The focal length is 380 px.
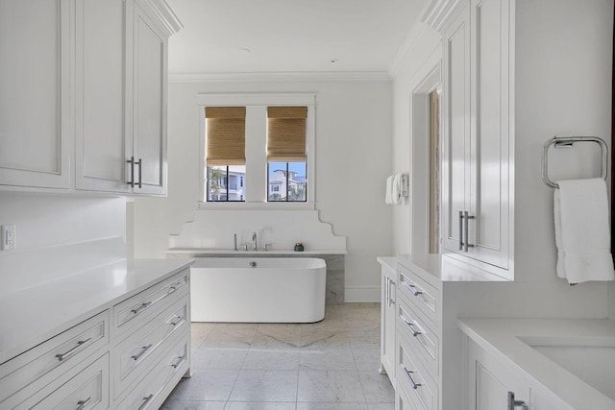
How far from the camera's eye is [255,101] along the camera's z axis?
4.87 metres

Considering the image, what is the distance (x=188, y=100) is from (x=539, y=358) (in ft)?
15.6

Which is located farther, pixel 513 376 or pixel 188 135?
pixel 188 135

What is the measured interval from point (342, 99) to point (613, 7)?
3.60 m

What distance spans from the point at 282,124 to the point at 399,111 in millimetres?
1481

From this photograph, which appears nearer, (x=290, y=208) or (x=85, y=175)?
(x=85, y=175)

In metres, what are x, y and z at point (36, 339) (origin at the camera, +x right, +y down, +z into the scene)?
(-0.84, 0.42, 1.18)

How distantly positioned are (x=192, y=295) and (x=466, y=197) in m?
3.14

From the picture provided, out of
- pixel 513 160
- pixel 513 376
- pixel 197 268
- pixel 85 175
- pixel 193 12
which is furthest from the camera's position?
pixel 197 268

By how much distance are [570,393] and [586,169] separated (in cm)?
87

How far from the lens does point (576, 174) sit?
138 centimetres

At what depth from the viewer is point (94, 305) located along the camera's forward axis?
152 centimetres

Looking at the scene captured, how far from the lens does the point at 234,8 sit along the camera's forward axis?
10.3 feet

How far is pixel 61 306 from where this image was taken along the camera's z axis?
150cm

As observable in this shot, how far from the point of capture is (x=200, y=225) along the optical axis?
4.88 m

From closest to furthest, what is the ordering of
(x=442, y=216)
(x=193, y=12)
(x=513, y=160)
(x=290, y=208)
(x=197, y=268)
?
1. (x=513, y=160)
2. (x=442, y=216)
3. (x=193, y=12)
4. (x=197, y=268)
5. (x=290, y=208)

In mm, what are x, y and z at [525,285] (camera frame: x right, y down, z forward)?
(811, 301, 1419)

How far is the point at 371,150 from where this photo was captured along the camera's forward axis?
486 cm

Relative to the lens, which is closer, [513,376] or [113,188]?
[513,376]

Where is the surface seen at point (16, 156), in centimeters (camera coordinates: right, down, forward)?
(-104, -17, 137)

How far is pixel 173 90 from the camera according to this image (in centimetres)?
488

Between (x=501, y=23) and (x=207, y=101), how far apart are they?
3994mm

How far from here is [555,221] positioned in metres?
1.37
